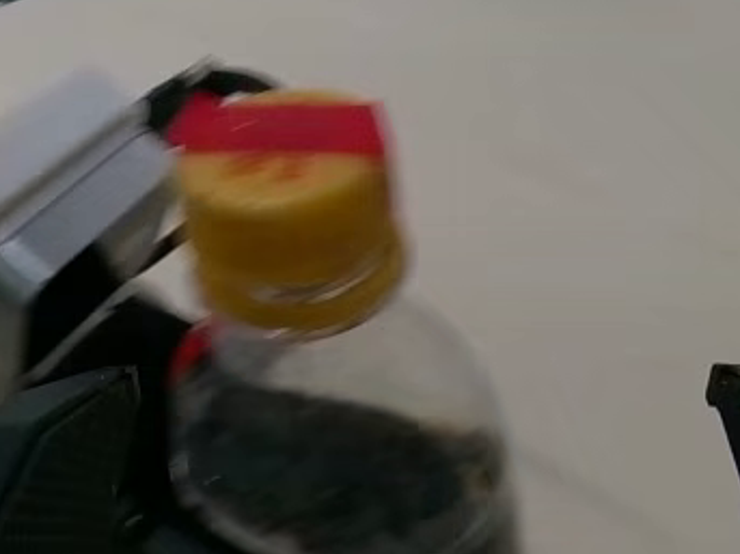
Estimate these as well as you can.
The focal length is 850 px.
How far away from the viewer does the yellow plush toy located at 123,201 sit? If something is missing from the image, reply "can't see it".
can't see it

